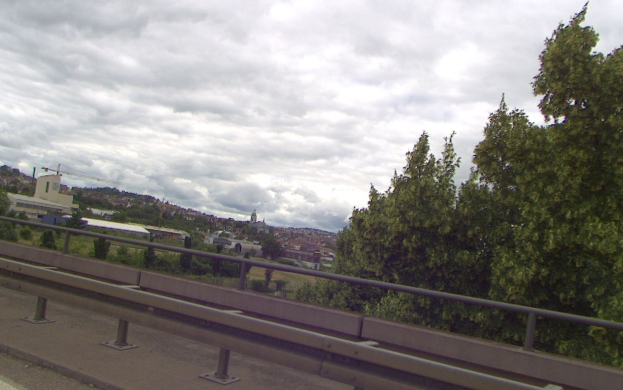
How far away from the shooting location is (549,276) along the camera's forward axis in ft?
24.2

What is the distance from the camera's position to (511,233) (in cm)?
825

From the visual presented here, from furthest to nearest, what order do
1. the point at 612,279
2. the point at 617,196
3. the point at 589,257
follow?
1. the point at 617,196
2. the point at 589,257
3. the point at 612,279

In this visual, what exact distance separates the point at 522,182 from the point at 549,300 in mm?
1692

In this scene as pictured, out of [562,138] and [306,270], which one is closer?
[306,270]

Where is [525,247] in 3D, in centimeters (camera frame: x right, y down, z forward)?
(302, 72, 751)

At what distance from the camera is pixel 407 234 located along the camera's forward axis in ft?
28.7

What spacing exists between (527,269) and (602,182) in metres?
1.80

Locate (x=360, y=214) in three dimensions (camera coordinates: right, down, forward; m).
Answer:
(0.83, 0.33, 8.99)

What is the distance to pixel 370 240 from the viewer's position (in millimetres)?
9095

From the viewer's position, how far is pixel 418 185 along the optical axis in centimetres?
828

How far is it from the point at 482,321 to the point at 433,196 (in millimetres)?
2063

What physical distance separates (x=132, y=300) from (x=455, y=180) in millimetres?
6064

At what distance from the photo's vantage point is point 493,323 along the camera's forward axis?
7.79 metres

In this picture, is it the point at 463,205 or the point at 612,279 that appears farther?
the point at 463,205

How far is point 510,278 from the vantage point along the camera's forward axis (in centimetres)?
740

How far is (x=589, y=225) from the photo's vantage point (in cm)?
723

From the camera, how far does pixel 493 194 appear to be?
28.8 feet

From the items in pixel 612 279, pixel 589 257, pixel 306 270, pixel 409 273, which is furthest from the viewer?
pixel 409 273

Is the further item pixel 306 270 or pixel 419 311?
pixel 419 311

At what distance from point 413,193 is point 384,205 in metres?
1.11

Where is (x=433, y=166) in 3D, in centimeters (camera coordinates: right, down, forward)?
(198, -43, 870)

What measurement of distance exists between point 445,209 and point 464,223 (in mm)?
682
